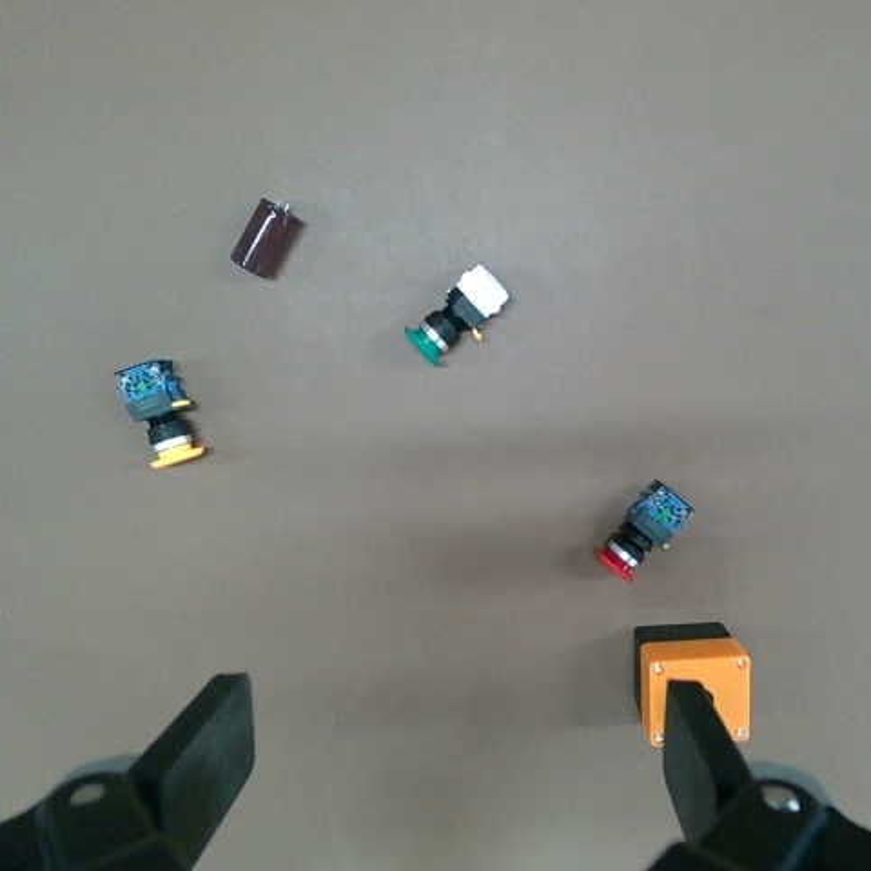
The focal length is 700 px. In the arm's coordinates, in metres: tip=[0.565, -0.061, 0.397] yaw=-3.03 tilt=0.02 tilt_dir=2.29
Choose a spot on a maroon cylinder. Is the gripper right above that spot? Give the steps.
Maroon cylinder: at (271, 231)
Where the gripper would land: (485, 445)
Offset right in the picture ≈ -0.152 m
Offset up in the picture ≈ 0.164 m
Picture right, in the arm's axes = (cos(yaw), sin(yaw)) = (cos(-3.03), sin(-3.03)) = (-0.994, -0.111)
Picture up, in the arm's axes = (-sin(yaw), cos(yaw)) = (0.111, -0.994)
Move = offset right × picture right + offset up × picture up = -0.152 × (-0.994, -0.111) + 0.164 × (0.111, -0.994) = (0.169, -0.146) m
New position = tip + move = (0.565, -0.061) + (0.169, -0.146) = (0.734, -0.207) m
Length of the move = √(0.169² + (-0.146)²) = 0.223 m
Lined up (within 0.02 m)? 0.223 ≥ 0.02, so no
